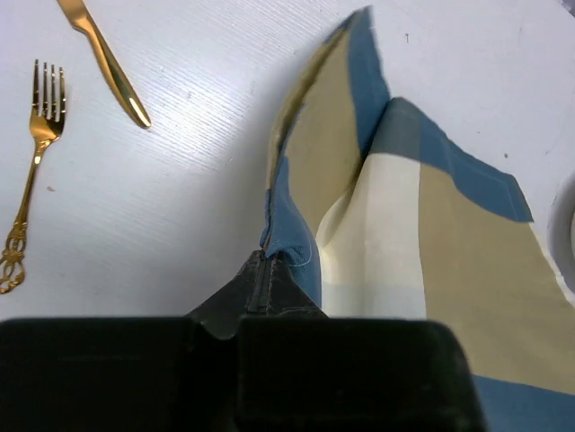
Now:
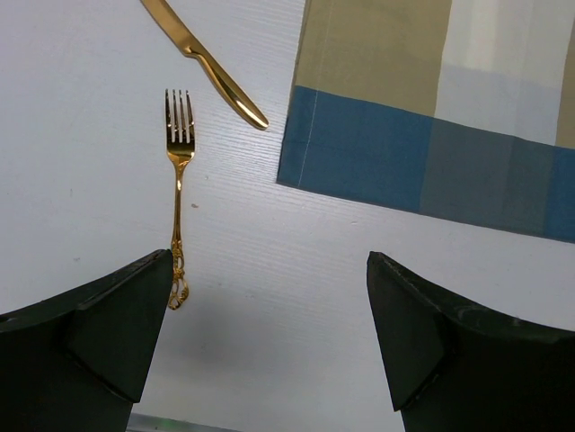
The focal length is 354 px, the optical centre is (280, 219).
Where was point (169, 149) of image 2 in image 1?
[32, 123]
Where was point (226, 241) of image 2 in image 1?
[80, 233]
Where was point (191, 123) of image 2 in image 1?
[63, 102]
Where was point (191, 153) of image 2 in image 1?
[58, 133]
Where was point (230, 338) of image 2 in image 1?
hidden
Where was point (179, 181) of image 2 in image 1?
[37, 157]
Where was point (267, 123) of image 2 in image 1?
[150, 122]
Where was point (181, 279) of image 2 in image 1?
[18, 263]
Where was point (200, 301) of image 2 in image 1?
[36, 290]
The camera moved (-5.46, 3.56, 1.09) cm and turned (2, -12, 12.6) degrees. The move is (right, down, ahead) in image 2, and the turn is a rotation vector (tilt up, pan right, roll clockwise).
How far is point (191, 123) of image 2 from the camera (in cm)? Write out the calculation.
In image 1: (63, 102)
Lens distortion: small
With the camera's turn undone = (63, 102) rotated by (-2, 12, -12.6) degrees = (139, 163)
Parallax in x = 139 − 191 = -52 px
Pixels from centre = 139 − 280 = -141 px
Depth = (focal length × move right − pixels from centre × move ahead) ÷ parallax = (354 × (-5.46) − (-141) × 1.09) ÷ (-52) = (-1932.84 − (-153.69)) ÷ (-52) = -1779.15 ÷ (-52) = 34.2 cm
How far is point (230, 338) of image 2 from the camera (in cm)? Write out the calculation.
In image 1: hidden, so can't triangulate
Depth by eye ≈ 34.5 cm
